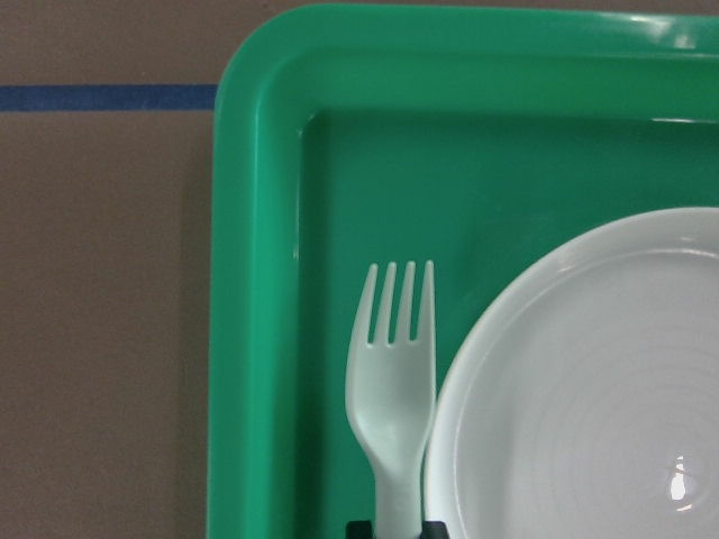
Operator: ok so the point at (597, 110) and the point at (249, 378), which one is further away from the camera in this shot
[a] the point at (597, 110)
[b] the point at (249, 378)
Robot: a
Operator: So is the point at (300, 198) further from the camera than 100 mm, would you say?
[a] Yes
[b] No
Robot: a
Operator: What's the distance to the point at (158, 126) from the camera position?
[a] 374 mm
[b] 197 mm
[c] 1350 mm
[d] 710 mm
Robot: b
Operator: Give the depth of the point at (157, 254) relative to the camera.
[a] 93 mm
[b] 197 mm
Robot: b
